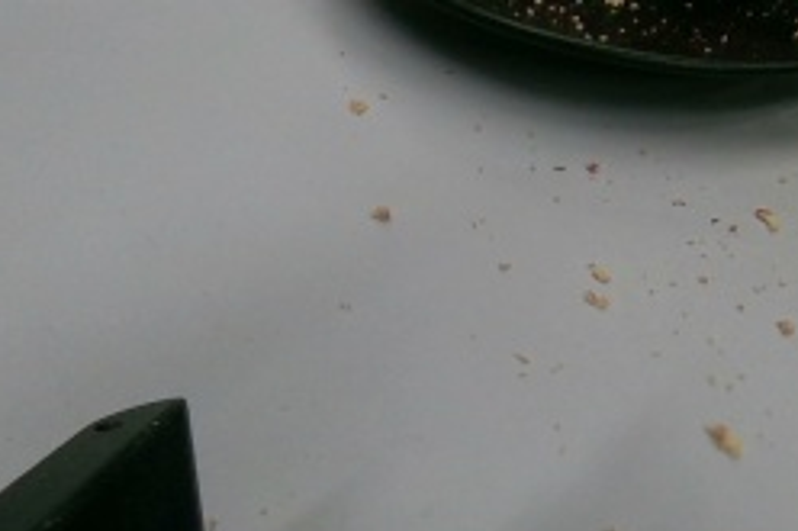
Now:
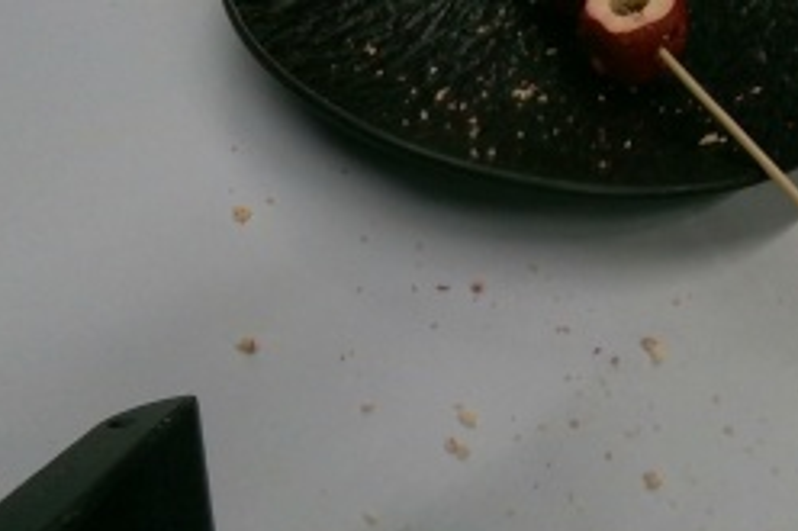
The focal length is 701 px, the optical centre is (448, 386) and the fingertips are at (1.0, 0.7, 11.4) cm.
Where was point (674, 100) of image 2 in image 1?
[759, 6]
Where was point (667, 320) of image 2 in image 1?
[777, 195]
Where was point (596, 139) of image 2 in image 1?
[693, 36]
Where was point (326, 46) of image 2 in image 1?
out of view
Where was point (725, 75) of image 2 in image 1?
out of view
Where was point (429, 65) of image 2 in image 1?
out of view
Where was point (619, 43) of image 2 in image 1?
out of view
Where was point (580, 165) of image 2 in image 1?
[685, 51]
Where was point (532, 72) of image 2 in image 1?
out of view
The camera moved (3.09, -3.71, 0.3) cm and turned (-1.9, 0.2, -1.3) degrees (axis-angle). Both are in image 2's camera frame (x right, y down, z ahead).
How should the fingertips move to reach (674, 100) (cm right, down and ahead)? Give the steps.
Same point in image 1: (759, 6)
Lens distortion: small
With the camera's turn undone = (759, 6) rotated by (1.9, -0.2, 1.3) degrees = (771, -17)
Shift in y = -17 - 100 = -117 px
Pixels from centre = -17 - 386 = -403 px
Depth = (focal length × move down - pixels from centre × move ahead) / shift = (701 × (-3.71) - (-403) × 0.3) / (-117) = (-2600.71 - (-120.9)) / (-117) = -2479.81 / (-117) = 21.2 cm
Right of the camera = (x - centre x) × depth / focal length = (674 - 448) × 21.2 / 701 = 6.8 cm
Down from the camera = (y - centre y) × depth / focal length = (100 - 386) × 21.2 / 701 = -8.6 cm
Offset = (right, down, depth) - fingertips = (6.8, -8.6, 21.2) - (1.0, 0.7, 11.4) = (5.8, -9.3, 9.8) cm
Is that point where the fingertips would close? no
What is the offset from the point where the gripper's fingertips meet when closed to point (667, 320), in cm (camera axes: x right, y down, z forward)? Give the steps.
Same point in image 1: (777, 195)
Lens distortion: small
With the camera's turn undone = (777, 195) rotated by (1.9, -0.2, 1.3) degrees = (782, 178)
Shift in y = 178 - 320 = -142 px
Pixels from centre = 178 - 386 = -208 px
Depth = (focal length × move down - pixels from centre × move ahead) / shift = (701 × (-3.71) - (-208) × 0.3) / (-142) = (-2600.71 - (-62.4)) / (-142) = -2538.31 / (-142) = 17.9 cm
Right of the camera = (x - centre x) × depth / focal length = (667 - 448) × 17.9 / 701 = 5.6 cm
Down from the camera = (y - centre y) × depth / focal length = (320 - 386) × 17.9 / 701 = -1.7 cm
Offset = (right, down, depth) - fingertips = (5.6, -1.7, 17.9) - (1.0, 0.7, 11.4) = (4.6, -2.4, 6.5) cm
Is that point where the fingertips would close? no
